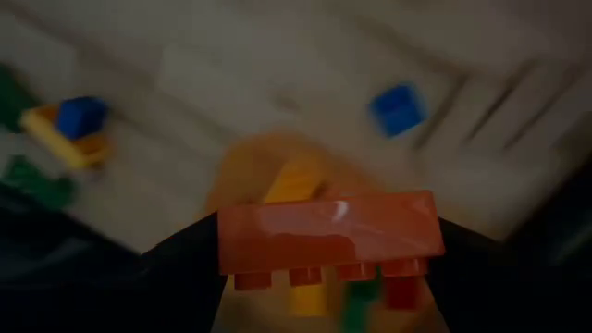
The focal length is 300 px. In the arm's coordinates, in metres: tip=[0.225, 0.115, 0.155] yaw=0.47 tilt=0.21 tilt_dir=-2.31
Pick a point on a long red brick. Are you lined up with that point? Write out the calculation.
Long red brick: at (328, 236)
Where the gripper would land: (327, 218)
Error right in the image ≈ 0.002 m
Error up in the image ≈ 0.010 m (measured in the arm's xy plane; from this camera angle, the point appears below the landing spot)
Image right, in the arm's axes = (cos(yaw), sin(yaw)) = (cos(0.47), sin(0.47)) = (0.892, 0.453)
Image up, in the arm's axes = (-sin(yaw), cos(yaw)) = (-0.453, 0.892)
Move = error right · image right + error up · image up = 0.002 · (0.892, 0.453) + 0.010 · (-0.453, 0.892) = (-0.003, 0.010) m
Target = tip + move = (0.225, 0.115) + (-0.003, 0.010) = (0.222, 0.125) m
Distance to move = √((-0.003)² + 0.010²) = 0.010 m
Lined up (within 0.02 m)? 0.010 < 0.02, so yes
